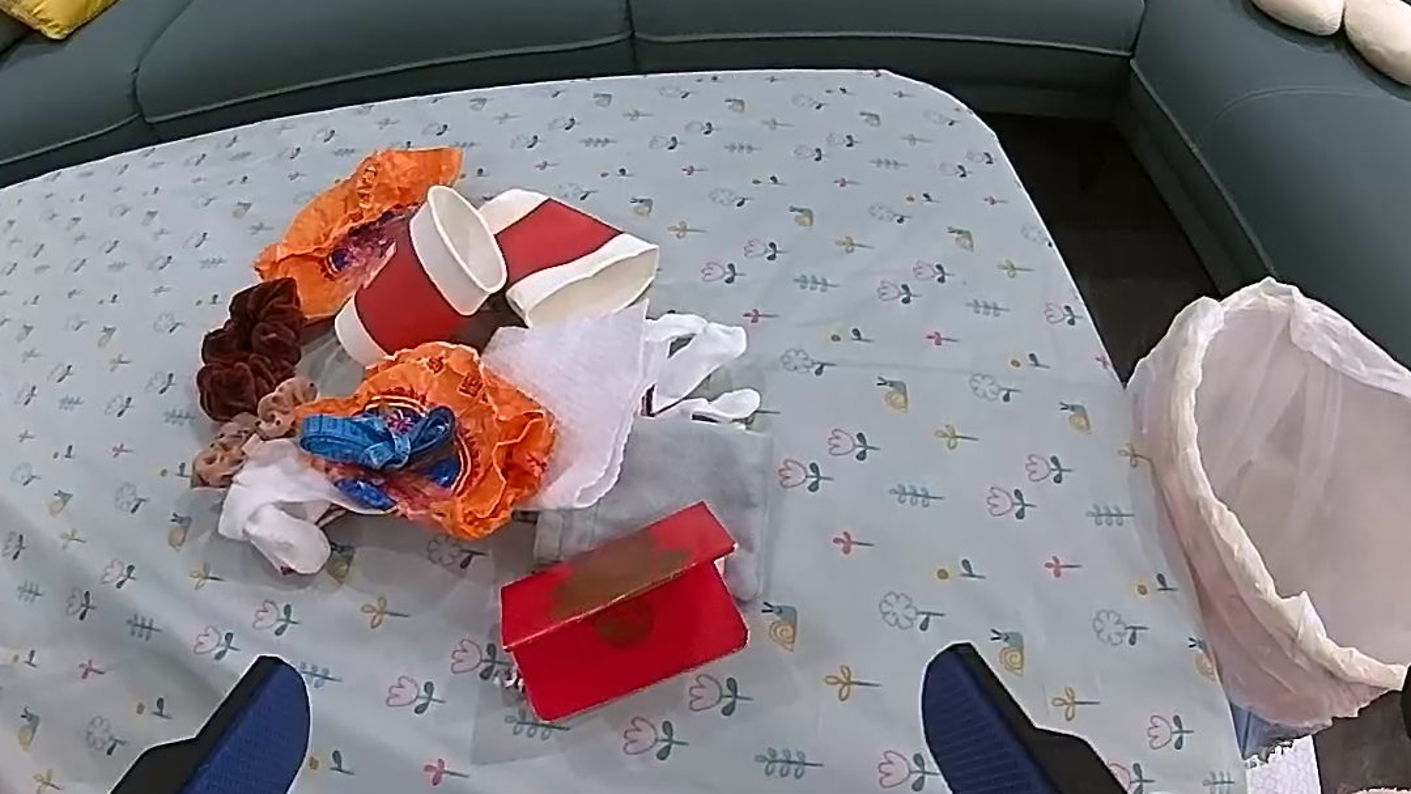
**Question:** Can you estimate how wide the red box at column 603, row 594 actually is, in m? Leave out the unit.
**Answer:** 0.058

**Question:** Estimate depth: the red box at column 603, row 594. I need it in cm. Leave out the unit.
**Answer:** 28.4

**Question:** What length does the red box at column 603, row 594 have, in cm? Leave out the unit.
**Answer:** 8.9

